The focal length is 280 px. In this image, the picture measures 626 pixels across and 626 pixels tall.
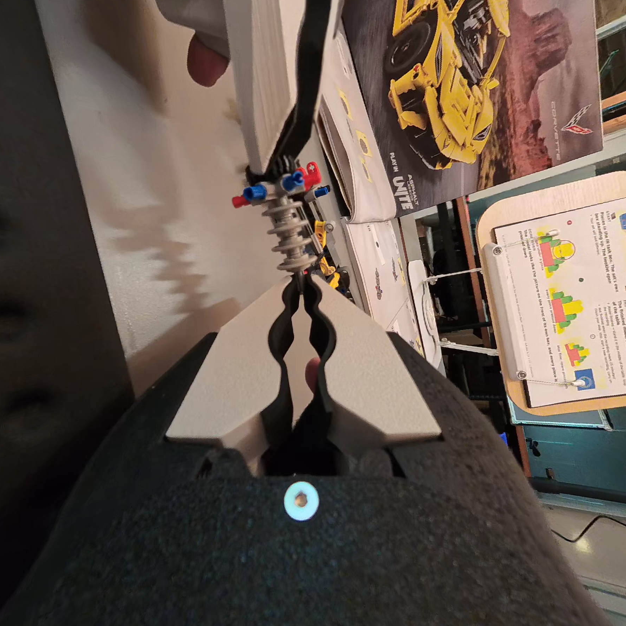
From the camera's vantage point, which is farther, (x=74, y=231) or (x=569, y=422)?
(x=569, y=422)

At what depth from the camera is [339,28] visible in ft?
1.27

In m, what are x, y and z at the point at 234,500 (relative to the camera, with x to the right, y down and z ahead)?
(-0.014, 0.033, 0.050)

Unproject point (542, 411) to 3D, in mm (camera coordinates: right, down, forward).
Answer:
(354, 153, 452)

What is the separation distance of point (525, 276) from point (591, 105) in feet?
0.71

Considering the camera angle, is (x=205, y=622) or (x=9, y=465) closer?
(x=205, y=622)

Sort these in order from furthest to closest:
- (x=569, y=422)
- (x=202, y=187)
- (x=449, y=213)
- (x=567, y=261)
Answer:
(x=449, y=213)
(x=569, y=422)
(x=567, y=261)
(x=202, y=187)

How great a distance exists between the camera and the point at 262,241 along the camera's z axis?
18.0 cm

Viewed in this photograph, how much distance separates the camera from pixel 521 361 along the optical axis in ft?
1.42

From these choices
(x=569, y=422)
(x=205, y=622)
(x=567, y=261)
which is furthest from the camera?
(x=569, y=422)

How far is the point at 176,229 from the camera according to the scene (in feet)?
0.42

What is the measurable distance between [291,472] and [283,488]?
121 mm

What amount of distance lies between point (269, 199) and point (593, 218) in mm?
534

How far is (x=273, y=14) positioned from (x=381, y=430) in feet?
0.38

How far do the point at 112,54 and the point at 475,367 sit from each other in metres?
2.42

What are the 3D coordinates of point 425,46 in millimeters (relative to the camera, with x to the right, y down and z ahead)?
(151, -362, 379)

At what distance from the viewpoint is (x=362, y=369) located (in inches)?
3.22

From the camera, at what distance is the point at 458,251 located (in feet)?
5.91

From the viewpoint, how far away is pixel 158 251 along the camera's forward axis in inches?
4.71

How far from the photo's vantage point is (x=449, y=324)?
1.90 m

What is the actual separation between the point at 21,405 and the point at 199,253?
0.294ft

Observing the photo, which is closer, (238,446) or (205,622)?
(205,622)

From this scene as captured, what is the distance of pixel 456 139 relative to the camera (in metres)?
0.41
